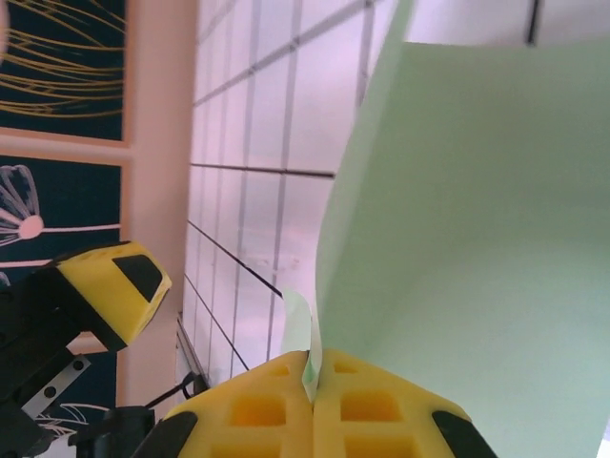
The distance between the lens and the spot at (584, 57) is 114 millimetres.
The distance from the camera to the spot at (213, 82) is 527 millimetres.
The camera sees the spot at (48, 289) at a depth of 208 millimetres.
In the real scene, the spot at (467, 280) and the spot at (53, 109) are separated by 690 millimetres, point to point.
